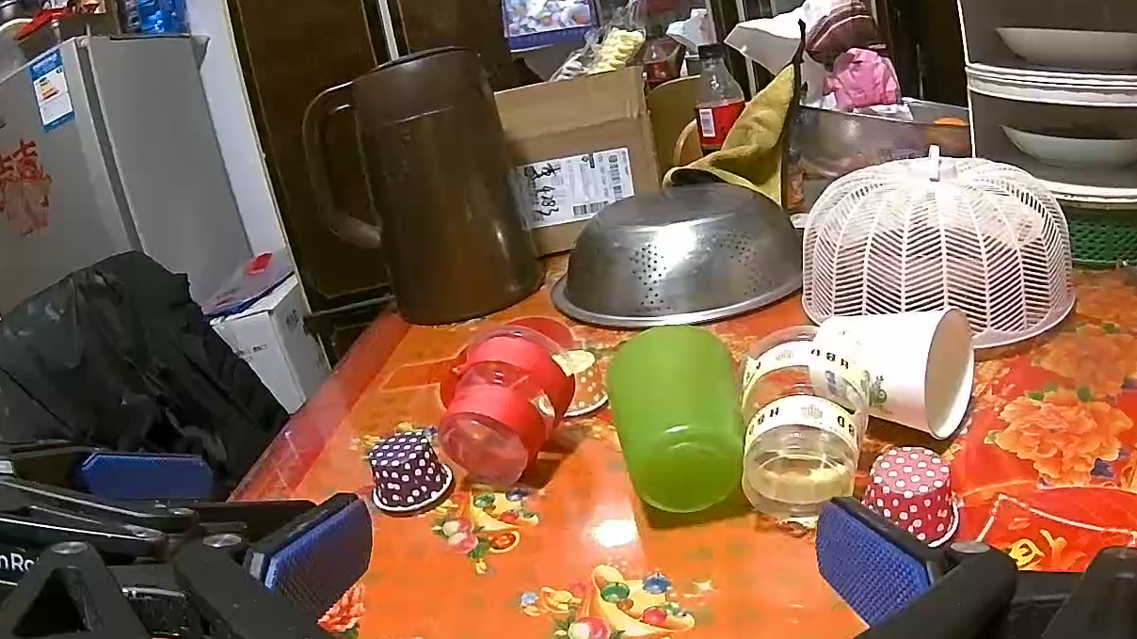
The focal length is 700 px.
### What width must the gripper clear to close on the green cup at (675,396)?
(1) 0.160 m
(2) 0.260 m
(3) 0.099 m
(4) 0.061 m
4

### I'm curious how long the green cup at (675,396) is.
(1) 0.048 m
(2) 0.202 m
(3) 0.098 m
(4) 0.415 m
3

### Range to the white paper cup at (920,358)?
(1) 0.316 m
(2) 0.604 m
1

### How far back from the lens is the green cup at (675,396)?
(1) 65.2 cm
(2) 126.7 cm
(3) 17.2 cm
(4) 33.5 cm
4

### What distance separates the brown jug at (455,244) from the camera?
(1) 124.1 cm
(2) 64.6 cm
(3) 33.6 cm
2

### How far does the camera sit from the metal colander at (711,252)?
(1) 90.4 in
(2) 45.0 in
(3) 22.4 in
3

